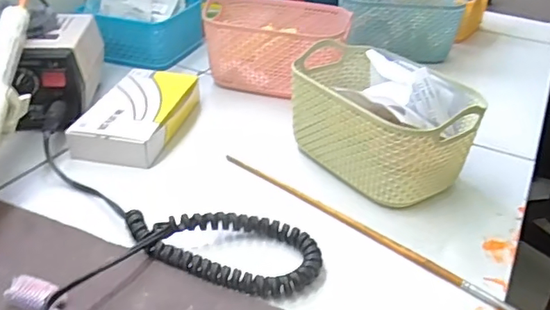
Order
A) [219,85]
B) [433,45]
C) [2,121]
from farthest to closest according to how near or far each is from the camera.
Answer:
1. [433,45]
2. [219,85]
3. [2,121]

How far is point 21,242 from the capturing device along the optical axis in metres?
0.386

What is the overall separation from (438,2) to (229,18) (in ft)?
1.008

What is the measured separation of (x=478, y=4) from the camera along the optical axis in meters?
0.812

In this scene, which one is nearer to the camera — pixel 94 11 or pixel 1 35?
pixel 1 35

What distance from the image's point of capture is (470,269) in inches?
15.23

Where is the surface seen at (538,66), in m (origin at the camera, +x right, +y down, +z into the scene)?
(0.370, -0.124, 0.735)

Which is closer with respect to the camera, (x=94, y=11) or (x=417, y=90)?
(x=417, y=90)

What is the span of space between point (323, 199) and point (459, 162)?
0.392 ft

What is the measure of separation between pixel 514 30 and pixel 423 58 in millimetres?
275

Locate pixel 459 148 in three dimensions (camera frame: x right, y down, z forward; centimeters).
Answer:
(15.2, -0.5, 43.3)

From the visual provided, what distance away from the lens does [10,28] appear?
1.471 feet

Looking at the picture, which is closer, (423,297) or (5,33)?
(423,297)

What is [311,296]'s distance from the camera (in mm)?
359

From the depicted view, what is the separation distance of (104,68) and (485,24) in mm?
636

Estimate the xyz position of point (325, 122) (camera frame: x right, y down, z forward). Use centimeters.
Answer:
(4.4, -2.8, 45.7)

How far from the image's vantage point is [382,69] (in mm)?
514

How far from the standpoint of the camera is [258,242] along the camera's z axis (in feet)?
1.310

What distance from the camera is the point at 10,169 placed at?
47.6 centimetres

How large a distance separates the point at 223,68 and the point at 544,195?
0.699 metres

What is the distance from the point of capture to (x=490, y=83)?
697 millimetres

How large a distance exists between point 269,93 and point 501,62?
37.2 cm

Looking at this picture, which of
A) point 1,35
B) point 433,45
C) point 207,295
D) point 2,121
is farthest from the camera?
point 433,45
